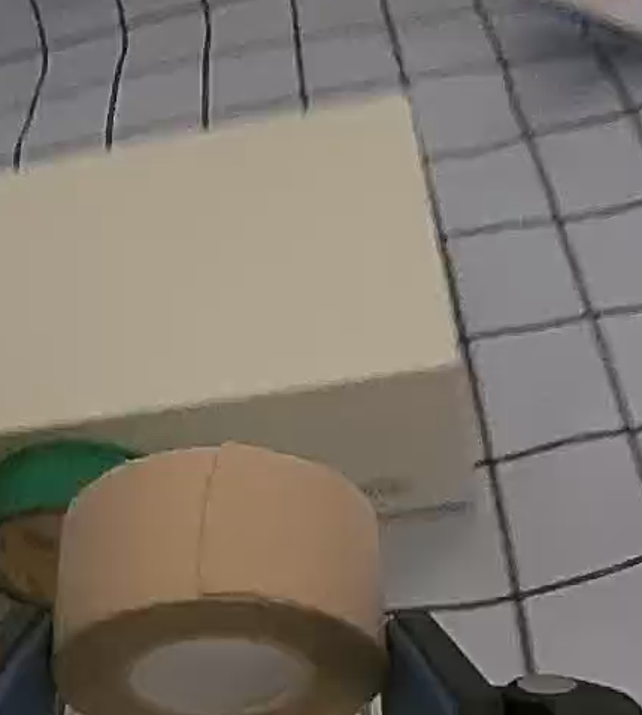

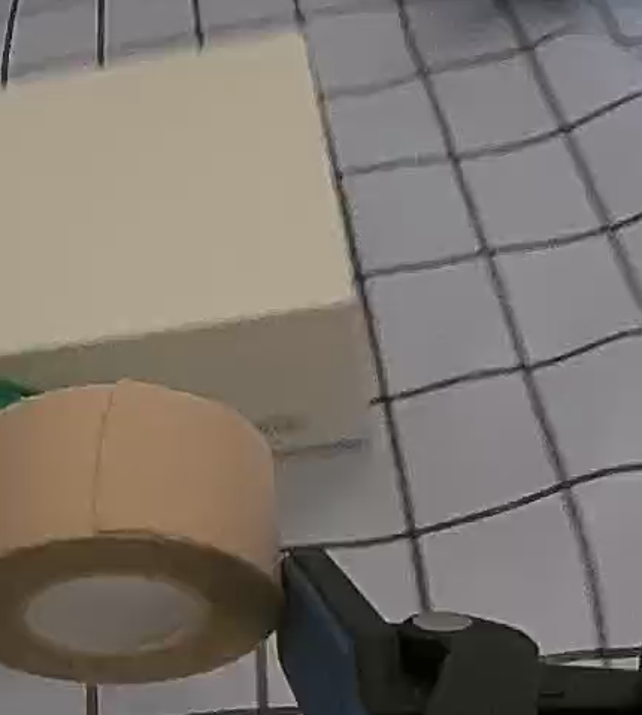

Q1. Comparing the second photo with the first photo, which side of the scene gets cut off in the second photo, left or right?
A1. left

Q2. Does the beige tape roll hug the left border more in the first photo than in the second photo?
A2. no

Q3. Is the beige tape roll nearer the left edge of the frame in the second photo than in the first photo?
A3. yes

